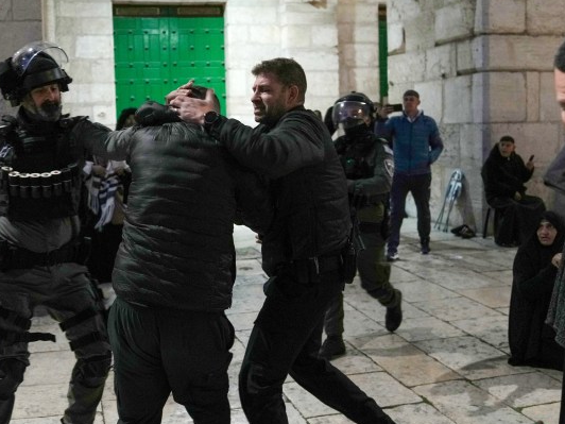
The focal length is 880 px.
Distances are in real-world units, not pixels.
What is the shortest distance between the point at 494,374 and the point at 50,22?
967cm

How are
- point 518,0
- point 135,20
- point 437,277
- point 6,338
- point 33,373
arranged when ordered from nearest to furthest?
point 6,338
point 33,373
point 437,277
point 518,0
point 135,20

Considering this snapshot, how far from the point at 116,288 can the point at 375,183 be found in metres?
2.69

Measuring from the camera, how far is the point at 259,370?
3369 millimetres

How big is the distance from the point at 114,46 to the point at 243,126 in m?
11.0

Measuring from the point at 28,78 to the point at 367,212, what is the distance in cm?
274

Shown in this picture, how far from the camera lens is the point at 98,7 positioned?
13.3 m

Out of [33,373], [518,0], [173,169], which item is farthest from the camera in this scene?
[518,0]

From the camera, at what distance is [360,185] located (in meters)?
5.46

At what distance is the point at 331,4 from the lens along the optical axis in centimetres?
1382

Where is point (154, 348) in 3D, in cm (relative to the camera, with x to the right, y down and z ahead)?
(-45, 48, 307)

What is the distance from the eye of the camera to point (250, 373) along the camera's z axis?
3.39 metres

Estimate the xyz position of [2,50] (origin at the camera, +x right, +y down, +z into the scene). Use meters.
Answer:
(-2.50, -1.44, 7.80)

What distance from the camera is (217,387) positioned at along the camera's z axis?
312 centimetres

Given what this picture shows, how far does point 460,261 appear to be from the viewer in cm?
914

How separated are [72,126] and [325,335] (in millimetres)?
3018

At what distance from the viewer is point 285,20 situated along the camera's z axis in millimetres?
13701

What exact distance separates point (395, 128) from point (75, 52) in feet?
18.2

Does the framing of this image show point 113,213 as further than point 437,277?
No

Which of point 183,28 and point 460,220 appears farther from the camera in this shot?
point 183,28

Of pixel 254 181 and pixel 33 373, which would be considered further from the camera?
pixel 33 373

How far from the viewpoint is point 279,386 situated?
3.41 m

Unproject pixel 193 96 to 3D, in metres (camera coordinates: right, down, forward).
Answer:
(-0.32, -0.42, 3.18)
